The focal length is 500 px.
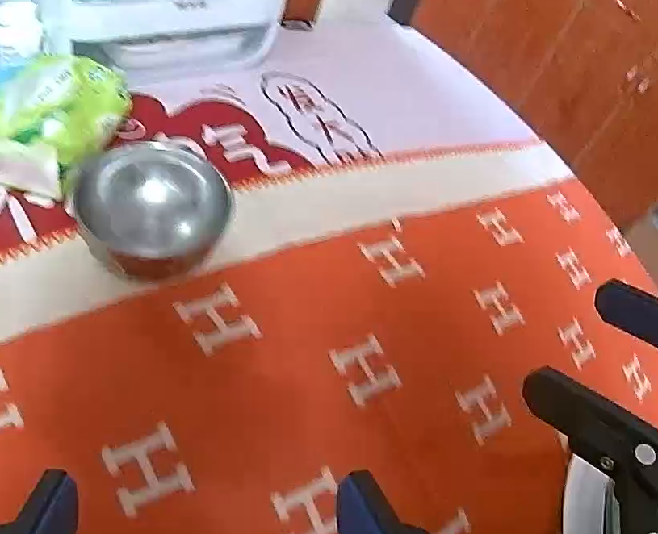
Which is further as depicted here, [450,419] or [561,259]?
[561,259]

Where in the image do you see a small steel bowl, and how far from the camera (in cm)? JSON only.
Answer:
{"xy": [152, 207], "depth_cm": 34.2}

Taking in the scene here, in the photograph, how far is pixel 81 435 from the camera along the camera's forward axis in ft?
0.85

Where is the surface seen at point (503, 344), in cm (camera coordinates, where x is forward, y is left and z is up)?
(43.3, -16.2, -6.3)

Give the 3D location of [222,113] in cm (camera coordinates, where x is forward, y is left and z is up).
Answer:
(49.4, 10.3, 16.3)

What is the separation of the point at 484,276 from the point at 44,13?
0.49 metres

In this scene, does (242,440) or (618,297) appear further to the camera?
(242,440)

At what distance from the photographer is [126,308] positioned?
322mm

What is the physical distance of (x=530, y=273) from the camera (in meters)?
0.51

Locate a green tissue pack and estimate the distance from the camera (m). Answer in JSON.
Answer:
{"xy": [44, 118], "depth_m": 0.327}

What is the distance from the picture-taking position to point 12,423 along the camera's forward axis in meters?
0.24

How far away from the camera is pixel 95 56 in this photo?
42.9 cm

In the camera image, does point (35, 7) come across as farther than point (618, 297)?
Yes

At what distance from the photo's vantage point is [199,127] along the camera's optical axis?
46.8 cm

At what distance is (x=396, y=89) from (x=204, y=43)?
0.28m

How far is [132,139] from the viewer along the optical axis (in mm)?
431

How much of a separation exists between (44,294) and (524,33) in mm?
2122

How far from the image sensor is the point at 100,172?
1.047 feet

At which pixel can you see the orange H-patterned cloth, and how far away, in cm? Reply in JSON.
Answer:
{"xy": [205, 389], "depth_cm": 30.7}

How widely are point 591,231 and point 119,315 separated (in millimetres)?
615
